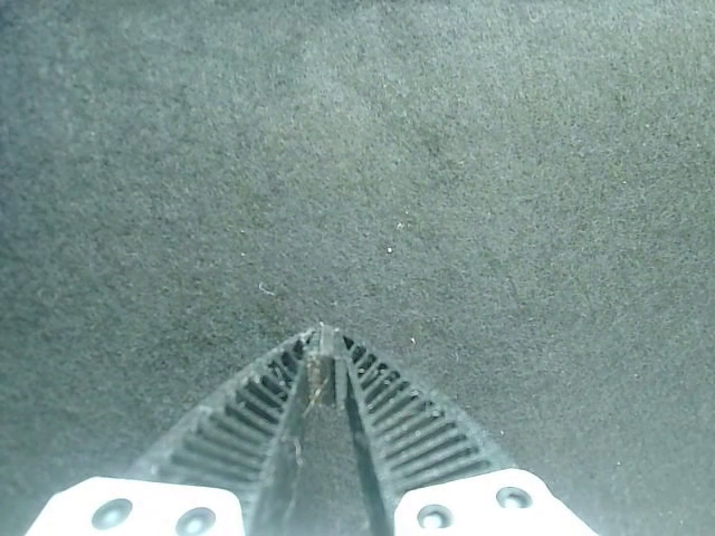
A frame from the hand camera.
Range to point (540, 289)? Tell me briefly.
Point (540, 289) appears at a camera distance of 14.7 centimeters.

Say whether point (131, 357) is located less than 5.3 centimeters from the camera that shot this. True or false?
false

What's the camera depth reading for point (679, 28)? Tell me briefly.
The image puts point (679, 28) at a depth of 16.8 centimeters.

Depth reading at point (107, 294)? Tell me briefly.
Point (107, 294) has a depth from the camera of 13.3 centimeters.

How far is point (631, 460) from me, looking through this camera? Tell me briefly.
The image puts point (631, 460) at a depth of 14.2 centimeters.

How far is point (540, 289) to point (131, 357)? Use a full sentence.
The segment joining point (540, 289) and point (131, 357) has a length of 11.4 centimeters.

what depth is point (270, 341) at
Tell me briefly.
The range from the camera to point (270, 341) is 13.6 centimeters.

